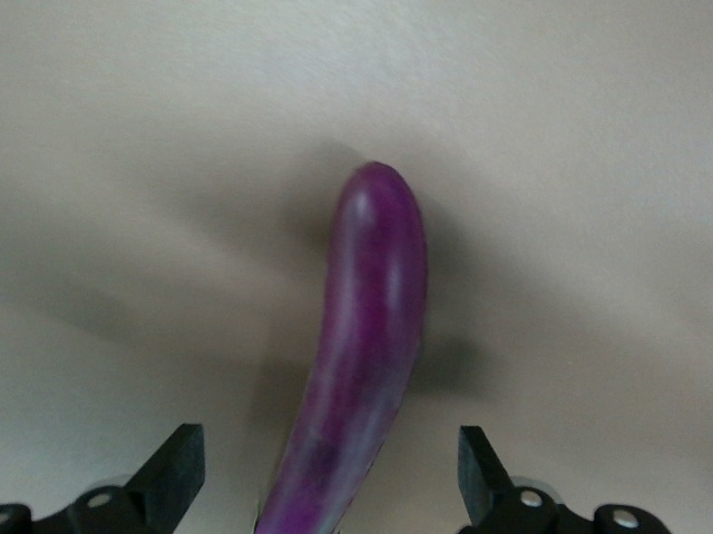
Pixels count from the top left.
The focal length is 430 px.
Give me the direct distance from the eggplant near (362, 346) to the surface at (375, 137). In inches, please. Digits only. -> 3.2
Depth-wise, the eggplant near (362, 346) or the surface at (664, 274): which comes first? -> eggplant near (362, 346)
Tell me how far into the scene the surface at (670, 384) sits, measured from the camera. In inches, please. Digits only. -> 8.3
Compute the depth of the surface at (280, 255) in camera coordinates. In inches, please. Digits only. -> 7.2
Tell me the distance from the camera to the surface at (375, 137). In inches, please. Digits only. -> 6.6
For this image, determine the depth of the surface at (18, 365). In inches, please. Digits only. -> 7.8
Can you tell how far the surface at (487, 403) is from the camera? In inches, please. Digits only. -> 8.4
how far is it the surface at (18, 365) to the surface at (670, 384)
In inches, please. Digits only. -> 12.3
